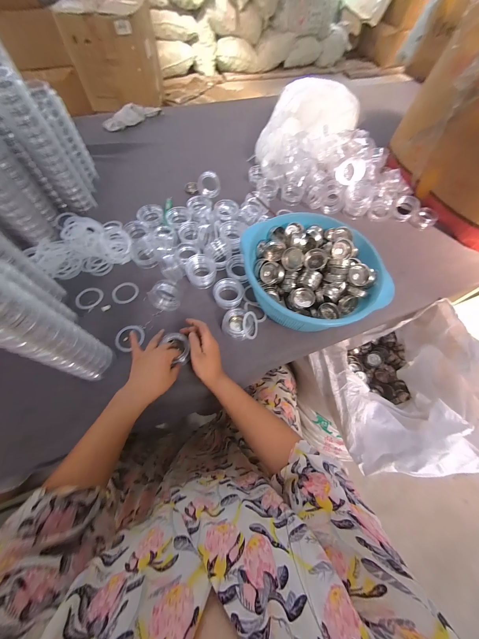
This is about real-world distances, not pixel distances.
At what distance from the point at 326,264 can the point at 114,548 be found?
52.6cm

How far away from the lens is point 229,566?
0.698 ft

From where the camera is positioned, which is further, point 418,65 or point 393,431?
point 418,65

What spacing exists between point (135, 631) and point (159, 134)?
1.231 meters

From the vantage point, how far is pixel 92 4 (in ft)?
4.406

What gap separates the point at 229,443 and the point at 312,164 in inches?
32.63

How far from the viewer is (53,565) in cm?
23.4

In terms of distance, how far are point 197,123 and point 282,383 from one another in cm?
100.3

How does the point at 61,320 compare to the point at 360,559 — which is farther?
the point at 61,320

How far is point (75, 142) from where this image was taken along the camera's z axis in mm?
645

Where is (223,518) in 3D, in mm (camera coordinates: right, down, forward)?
(-19, 242, 270)

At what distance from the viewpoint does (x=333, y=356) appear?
565mm

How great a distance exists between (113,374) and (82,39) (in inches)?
79.67

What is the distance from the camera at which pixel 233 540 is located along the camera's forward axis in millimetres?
238

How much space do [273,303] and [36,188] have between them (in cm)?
66.3

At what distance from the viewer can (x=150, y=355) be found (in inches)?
15.44

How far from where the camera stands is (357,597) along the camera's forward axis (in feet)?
0.581

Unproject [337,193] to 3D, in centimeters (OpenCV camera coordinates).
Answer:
(29.5, -38.1, 67.1)

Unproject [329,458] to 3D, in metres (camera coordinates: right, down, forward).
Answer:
(0.136, 0.211, 0.336)

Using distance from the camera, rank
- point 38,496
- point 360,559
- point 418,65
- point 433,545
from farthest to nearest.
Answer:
point 418,65, point 433,545, point 38,496, point 360,559

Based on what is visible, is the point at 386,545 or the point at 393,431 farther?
the point at 393,431

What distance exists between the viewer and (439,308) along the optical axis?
601 millimetres

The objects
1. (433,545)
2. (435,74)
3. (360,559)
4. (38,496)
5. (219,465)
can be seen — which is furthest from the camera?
(433,545)
